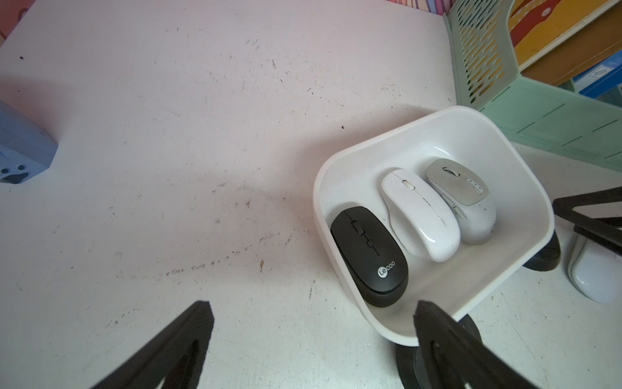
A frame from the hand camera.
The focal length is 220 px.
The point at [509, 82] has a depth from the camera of 268 mm.
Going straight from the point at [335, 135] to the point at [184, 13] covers 279 mm.
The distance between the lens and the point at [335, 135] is 289 mm.
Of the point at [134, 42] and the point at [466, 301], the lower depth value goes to the point at [466, 301].
